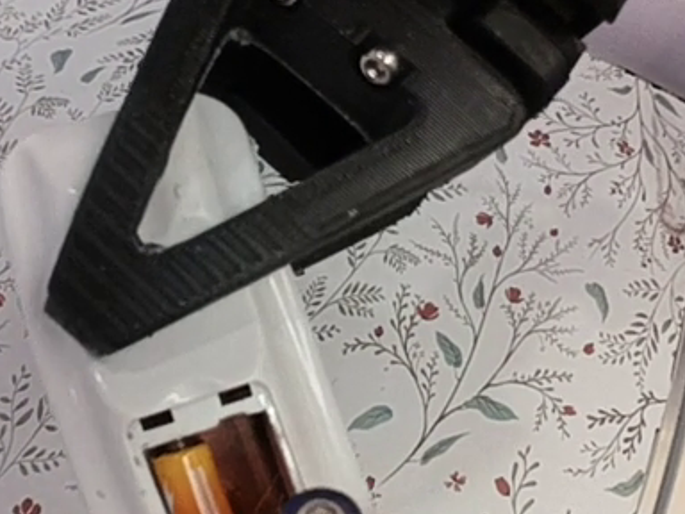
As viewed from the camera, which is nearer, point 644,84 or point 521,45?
point 521,45

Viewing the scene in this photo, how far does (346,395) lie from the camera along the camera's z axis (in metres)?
0.317

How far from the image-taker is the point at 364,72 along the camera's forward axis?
97mm

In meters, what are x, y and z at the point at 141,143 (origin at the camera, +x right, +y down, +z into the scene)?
(-0.032, -0.018, 0.091)

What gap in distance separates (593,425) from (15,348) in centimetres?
33.0

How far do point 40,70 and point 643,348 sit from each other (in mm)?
485

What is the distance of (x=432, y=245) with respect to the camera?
375mm

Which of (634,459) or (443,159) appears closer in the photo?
(443,159)

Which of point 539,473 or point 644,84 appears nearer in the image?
point 539,473

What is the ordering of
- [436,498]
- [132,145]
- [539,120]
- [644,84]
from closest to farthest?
[132,145], [436,498], [539,120], [644,84]

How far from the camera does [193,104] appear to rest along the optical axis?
10.3 cm

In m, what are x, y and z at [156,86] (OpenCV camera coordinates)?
(-0.030, -0.027, 0.092)

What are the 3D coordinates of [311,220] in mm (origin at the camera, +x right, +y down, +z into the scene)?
(-5, -6, 94)

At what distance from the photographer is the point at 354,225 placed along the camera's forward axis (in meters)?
0.096

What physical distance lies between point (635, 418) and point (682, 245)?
0.486 ft

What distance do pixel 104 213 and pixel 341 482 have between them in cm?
5.9

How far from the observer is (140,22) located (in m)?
0.472

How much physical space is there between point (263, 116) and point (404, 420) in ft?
0.739

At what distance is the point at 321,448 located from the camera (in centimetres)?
9.9

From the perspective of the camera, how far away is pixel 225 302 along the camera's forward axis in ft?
0.319

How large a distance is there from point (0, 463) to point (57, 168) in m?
0.252

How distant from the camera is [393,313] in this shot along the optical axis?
0.347 meters

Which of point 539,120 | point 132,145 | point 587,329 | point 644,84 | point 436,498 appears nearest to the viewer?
point 132,145
